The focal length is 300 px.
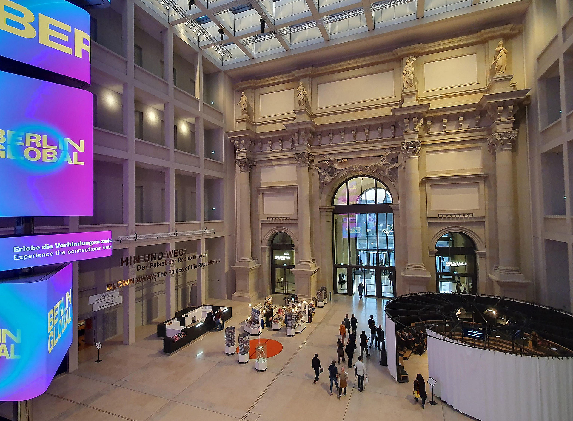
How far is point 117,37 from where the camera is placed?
15.2 m

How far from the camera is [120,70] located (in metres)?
13.7

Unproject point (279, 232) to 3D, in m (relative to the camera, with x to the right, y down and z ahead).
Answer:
(-0.50, 1.55, 21.31)

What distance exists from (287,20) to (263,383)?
59.4ft

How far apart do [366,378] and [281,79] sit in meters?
18.7

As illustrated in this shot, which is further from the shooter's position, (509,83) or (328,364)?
(509,83)

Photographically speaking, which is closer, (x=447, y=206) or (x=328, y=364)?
(x=328, y=364)

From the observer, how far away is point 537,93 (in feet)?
46.7

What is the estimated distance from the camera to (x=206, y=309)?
1598cm

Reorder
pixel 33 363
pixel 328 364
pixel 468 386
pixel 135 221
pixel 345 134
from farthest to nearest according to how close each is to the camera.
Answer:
pixel 345 134 > pixel 135 221 > pixel 328 364 > pixel 468 386 > pixel 33 363

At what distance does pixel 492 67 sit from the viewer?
15.8 metres

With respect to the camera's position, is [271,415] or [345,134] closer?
[271,415]

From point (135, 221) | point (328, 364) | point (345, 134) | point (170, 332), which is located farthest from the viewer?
point (345, 134)

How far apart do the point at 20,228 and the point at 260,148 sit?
15.1 meters

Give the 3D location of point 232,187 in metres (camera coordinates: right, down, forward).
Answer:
(-3.93, -1.68, 21.78)

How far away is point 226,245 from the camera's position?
20844 millimetres

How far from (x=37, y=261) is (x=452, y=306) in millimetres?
13662

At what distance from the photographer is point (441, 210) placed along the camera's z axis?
17297 millimetres

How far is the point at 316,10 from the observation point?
51.2ft

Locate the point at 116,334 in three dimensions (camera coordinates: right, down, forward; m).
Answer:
(-8.66, 6.31, 15.21)

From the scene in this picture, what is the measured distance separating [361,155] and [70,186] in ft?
50.8

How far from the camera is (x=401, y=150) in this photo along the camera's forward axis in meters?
17.9

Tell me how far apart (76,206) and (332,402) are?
966cm
